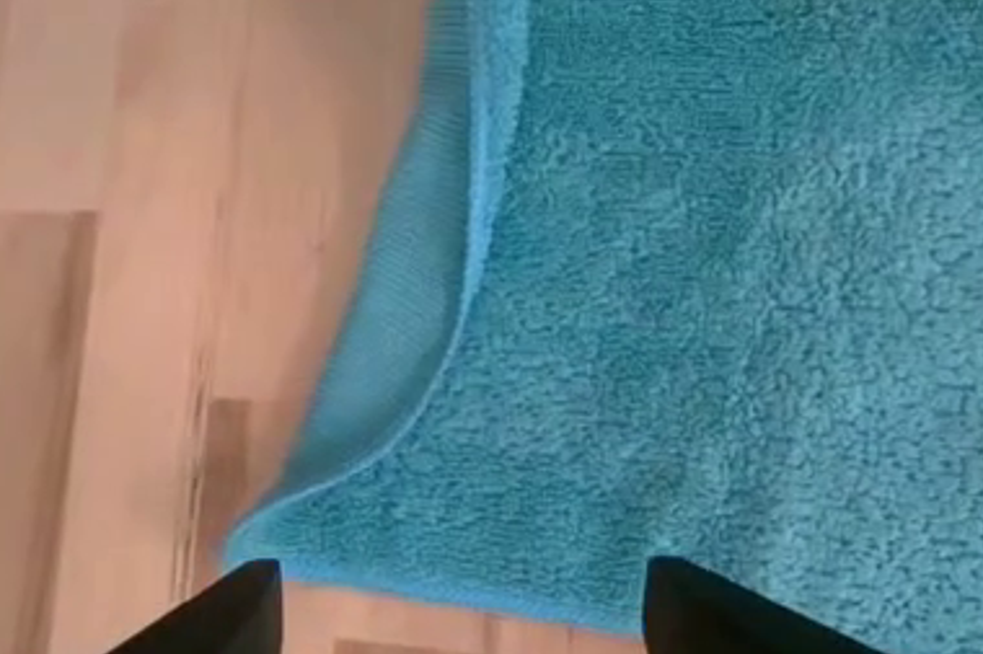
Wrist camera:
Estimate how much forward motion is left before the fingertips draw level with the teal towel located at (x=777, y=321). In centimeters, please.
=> Along where the gripper points, the separation between its tips and the teal towel located at (x=777, y=321) is 10.7 centimeters.
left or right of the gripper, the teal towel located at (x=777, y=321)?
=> In the photo, the teal towel located at (x=777, y=321) is found to the right of the gripper.
